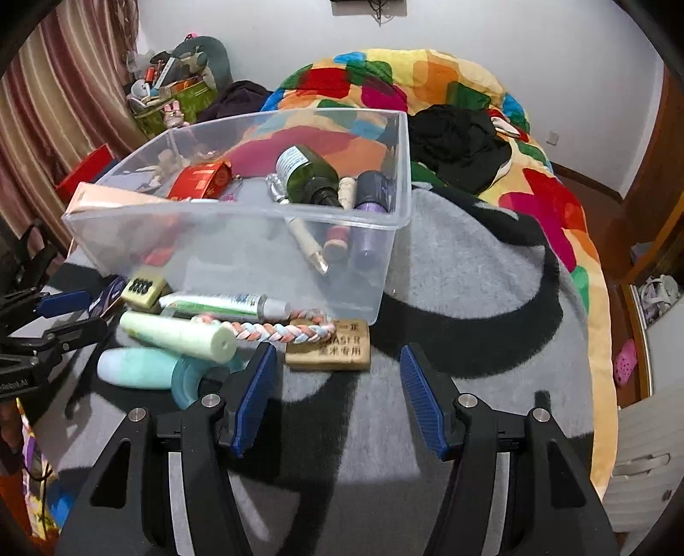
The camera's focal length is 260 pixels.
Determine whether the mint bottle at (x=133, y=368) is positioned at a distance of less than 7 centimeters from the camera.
No.
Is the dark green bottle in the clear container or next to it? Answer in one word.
In
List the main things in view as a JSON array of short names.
["clear plastic bin", "dark green bottle", "red box", "pale green tube", "mint bottle", "white and green tube", "braided band", "tan block with writing", "small yellow and black block", "colourful quilt", "black cloth", "striped curtain", "robot grippers"]
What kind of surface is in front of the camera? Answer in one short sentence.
It is a surface covered with a grey and black patterned fabric.
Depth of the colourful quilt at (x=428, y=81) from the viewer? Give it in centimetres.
55.9 centimeters.
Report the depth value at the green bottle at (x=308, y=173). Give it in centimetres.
17.8 centimeters.
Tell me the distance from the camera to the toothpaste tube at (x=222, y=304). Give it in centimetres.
13.1 centimeters.
